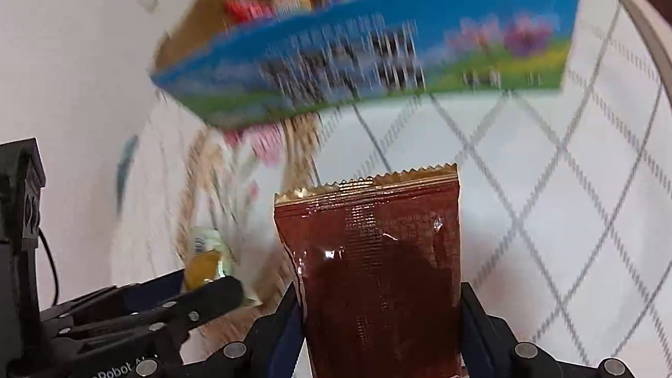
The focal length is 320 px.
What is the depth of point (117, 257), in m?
0.404
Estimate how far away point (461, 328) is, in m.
0.101
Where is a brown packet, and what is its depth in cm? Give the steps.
Location: (374, 248)
Edges: (301, 302), (460, 276)
Size in pixels = sqrt((460 - 301)**2 + (302 - 276)**2) = 161 px
Real size ~ 5.4 cm
Distance = focal length * real size / size in pixels = 320 * 5.4 / 161 = 10.7 cm
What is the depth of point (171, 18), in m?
0.912
